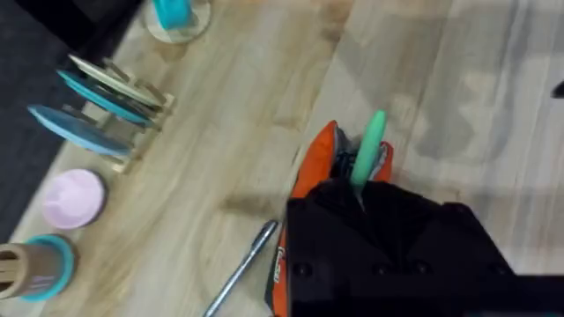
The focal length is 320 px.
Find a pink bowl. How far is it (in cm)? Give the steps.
Location: (75, 194)
Endpoints: (44, 199), (104, 199)
Size in pixels = 104 - 44 = 60 px
True size ≈ 8.1 cm
Distance = focal length × true size / size in pixels = 320 × 8.1 / 60 = 43.2 cm
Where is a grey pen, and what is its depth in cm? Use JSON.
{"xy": [269, 228], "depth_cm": 40.0}
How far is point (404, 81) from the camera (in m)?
0.447
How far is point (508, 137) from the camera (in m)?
0.419
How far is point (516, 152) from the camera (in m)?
0.414
